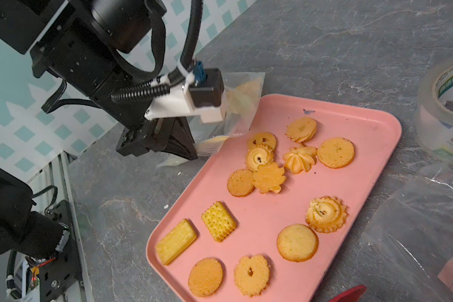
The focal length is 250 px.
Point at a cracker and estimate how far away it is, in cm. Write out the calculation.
Position in the image: (180, 236)
Opposite edges: (159, 257), (192, 226)
Size in pixels = √((192 − 159)² + (257 − 226)²) = 45 px
True size ≈ 5.7 cm
Distance = focal length × true size / size in pixels = 250 × 5.7 / 45 = 31.7 cm
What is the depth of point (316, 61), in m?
0.43
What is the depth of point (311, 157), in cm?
31.9
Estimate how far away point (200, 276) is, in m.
0.29
